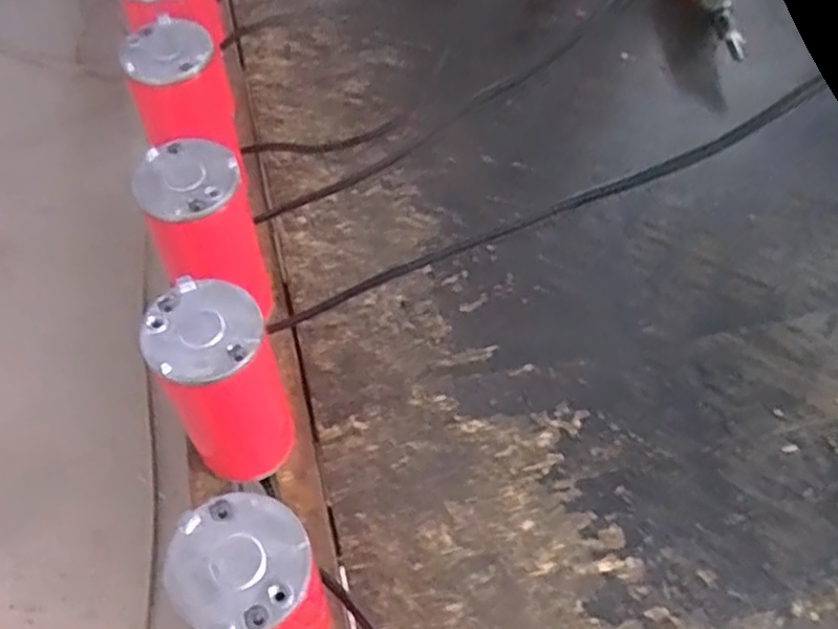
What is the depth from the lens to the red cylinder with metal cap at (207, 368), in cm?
52.0
